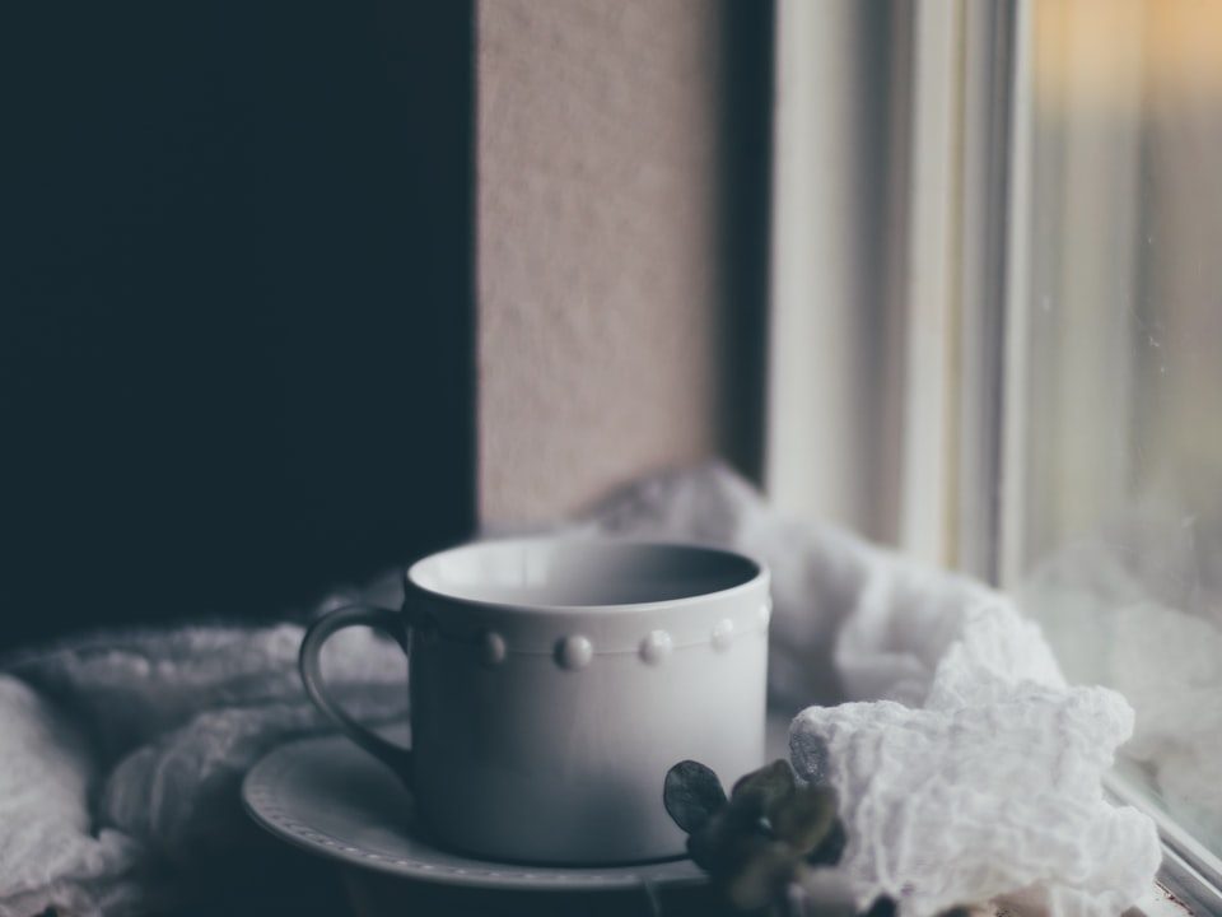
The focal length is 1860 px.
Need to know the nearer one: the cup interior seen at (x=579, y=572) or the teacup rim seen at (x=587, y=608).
teacup rim
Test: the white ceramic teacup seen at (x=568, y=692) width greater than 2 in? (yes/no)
Yes
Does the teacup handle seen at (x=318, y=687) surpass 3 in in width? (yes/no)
No
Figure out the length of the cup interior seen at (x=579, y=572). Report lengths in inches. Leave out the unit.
3.7
